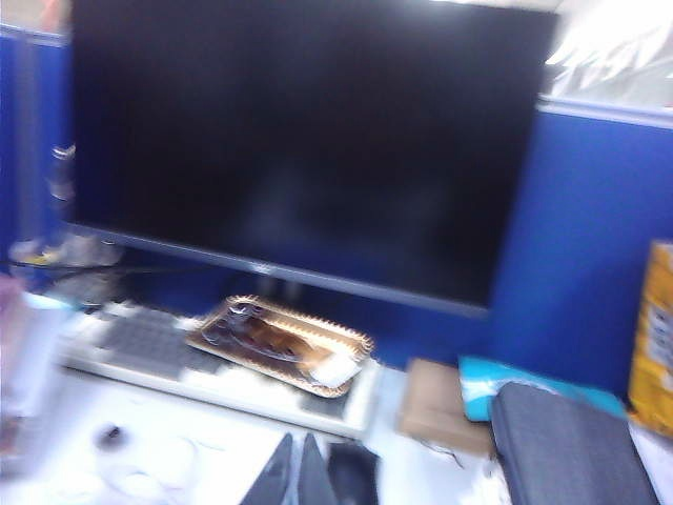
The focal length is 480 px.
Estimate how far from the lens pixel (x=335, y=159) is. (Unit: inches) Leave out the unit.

23.1

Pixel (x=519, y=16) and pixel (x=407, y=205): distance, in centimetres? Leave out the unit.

23.2

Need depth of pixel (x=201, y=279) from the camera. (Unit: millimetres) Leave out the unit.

837

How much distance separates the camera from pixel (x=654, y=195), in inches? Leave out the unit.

25.0

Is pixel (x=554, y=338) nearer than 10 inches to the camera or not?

no

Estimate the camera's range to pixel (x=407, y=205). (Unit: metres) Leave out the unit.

0.586

